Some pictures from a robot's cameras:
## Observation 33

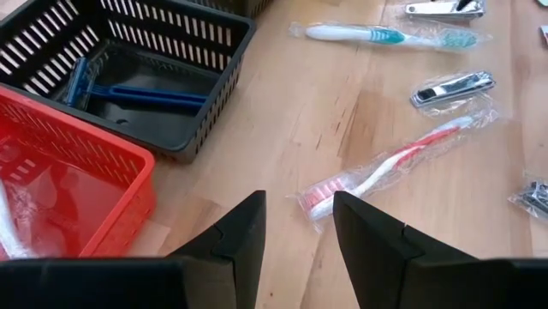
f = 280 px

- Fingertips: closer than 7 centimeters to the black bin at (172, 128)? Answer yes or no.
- No.
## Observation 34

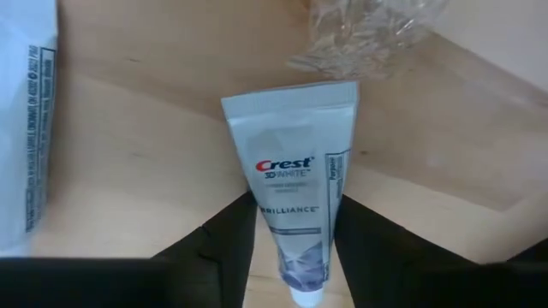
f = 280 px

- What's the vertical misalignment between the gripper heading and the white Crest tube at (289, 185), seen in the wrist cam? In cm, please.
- Up 1.9 centimeters.
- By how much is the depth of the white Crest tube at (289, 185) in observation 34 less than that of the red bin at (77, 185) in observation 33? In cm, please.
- 10.3 centimeters.
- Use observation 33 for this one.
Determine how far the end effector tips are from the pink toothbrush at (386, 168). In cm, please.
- ~12.4 centimeters.
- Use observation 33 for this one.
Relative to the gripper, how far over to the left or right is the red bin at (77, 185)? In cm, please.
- Left 14.4 centimeters.
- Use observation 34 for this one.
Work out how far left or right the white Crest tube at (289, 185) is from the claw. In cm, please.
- Left 0.5 centimeters.
